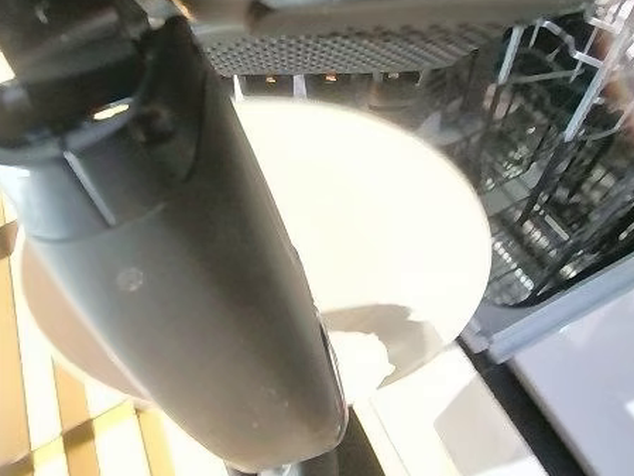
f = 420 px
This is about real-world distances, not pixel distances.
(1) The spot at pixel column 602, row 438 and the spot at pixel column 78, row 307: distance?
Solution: roughly 333 millimeters
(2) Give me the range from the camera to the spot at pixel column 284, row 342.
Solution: roughly 77 millimeters
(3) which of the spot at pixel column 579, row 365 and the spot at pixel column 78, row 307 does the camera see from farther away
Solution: the spot at pixel column 579, row 365
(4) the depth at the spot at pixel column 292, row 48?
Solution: roughly 75 millimeters
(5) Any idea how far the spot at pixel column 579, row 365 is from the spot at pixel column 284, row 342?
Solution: roughly 311 millimeters
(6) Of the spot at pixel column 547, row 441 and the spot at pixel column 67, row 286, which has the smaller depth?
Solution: the spot at pixel column 67, row 286
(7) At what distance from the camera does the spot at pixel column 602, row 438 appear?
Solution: roughly 285 millimeters
